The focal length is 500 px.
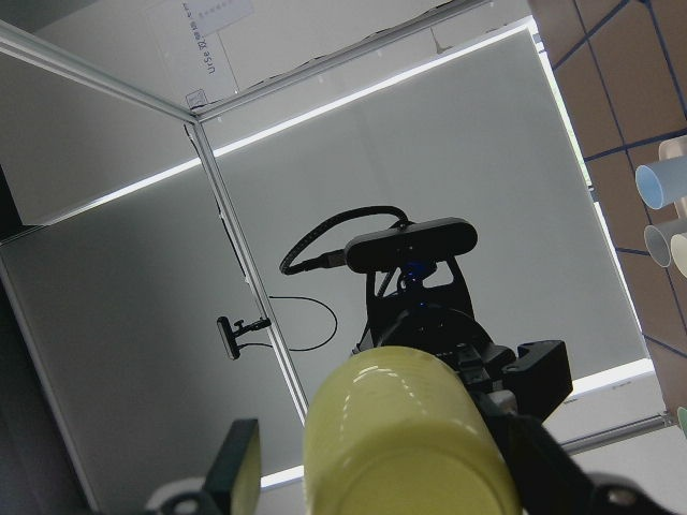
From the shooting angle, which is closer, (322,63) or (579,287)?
(322,63)

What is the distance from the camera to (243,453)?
13.1 centimetres

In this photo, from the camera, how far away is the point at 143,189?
2.648 m

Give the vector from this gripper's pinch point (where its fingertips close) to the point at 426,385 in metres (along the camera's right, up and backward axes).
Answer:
(0.014, 0.016, 0.000)

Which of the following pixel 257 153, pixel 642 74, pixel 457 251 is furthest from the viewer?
pixel 257 153

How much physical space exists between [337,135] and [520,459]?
2488 mm

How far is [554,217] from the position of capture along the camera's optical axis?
2.426m

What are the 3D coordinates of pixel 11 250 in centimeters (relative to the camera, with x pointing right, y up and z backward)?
(-189.1, 4.0, -281.1)

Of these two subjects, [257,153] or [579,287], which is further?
[257,153]

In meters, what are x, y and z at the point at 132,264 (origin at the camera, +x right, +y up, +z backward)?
(-1.153, -0.037, -2.702)

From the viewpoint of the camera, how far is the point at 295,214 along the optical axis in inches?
102.39

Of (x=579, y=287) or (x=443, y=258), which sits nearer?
(x=443, y=258)

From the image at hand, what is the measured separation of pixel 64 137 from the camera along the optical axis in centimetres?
268.8

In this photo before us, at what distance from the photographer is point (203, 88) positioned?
2563mm

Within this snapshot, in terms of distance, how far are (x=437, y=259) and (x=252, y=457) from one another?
0.223m

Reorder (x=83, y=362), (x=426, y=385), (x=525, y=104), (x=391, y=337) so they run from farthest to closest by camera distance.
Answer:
(x=83, y=362) > (x=525, y=104) > (x=391, y=337) > (x=426, y=385)

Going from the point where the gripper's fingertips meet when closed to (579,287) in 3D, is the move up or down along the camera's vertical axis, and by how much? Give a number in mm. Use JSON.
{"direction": "down", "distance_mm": 86}

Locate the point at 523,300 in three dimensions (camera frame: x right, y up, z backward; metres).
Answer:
(0.882, -0.216, -2.482)

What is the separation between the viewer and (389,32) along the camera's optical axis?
50.68 inches

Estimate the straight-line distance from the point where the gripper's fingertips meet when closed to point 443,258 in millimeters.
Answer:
194

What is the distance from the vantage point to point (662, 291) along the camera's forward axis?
1088mm

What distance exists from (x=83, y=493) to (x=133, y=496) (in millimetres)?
337

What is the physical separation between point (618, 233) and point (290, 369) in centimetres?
91.3

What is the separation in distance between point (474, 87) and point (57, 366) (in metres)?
2.719

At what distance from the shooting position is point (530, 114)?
7.854 ft

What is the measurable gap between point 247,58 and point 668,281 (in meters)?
2.155

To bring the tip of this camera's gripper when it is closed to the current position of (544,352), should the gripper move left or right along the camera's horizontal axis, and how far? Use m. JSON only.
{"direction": "right", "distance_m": 0.090}
